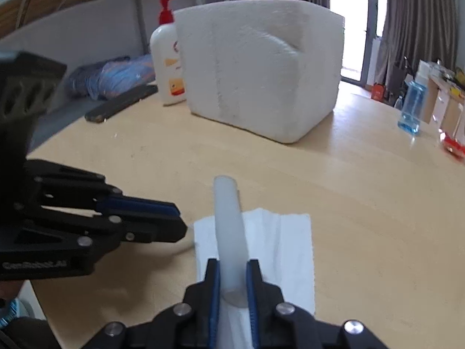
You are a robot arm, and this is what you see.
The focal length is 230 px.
Please state how far the white foam box seen at x=261, y=63 has to travel left/right, up/down and forward/back, in directions relative to the camera, to get to the soft white tube seen at x=232, y=250.
Left 29 millimetres, down 170 millimetres and back 56 millimetres.

Check this for me: is the soft white tube seen at x=232, y=250 wider than 30 millimetres? Answer yes or no.
No.

